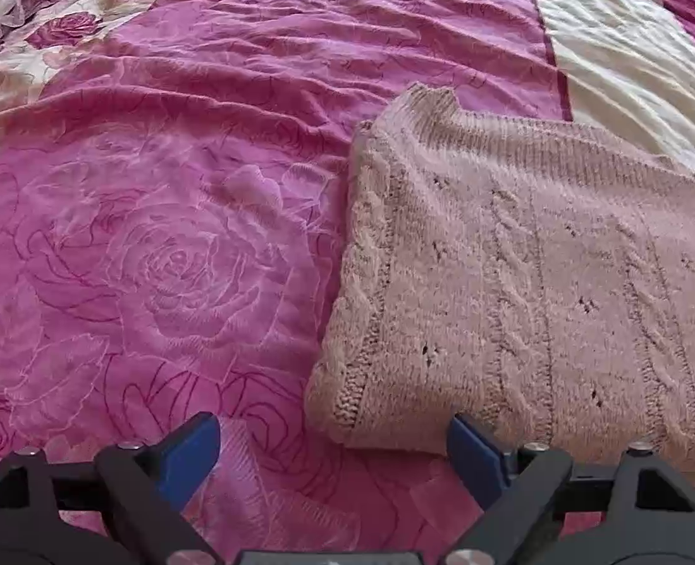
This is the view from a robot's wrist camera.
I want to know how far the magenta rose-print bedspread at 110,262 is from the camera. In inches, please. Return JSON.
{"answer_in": 8.7}
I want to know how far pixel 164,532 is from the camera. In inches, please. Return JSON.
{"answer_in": 2.5}
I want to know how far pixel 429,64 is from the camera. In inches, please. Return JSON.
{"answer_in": 13.8}
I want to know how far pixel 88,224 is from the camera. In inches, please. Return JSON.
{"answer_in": 9.4}
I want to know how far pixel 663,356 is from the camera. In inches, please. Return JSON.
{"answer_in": 7.5}
